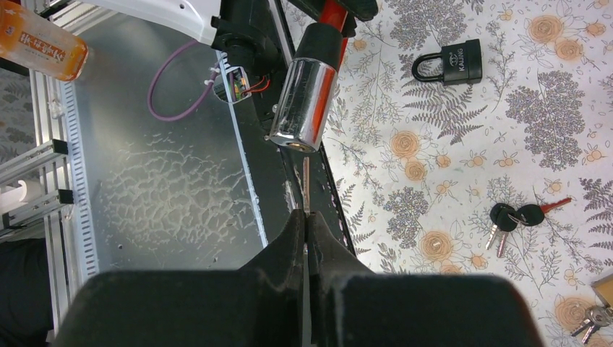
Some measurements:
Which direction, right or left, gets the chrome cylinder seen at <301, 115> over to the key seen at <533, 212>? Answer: Right.
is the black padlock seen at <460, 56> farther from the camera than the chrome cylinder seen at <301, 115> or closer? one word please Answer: Farther.
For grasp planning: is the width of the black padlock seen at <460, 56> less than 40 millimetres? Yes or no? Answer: No.
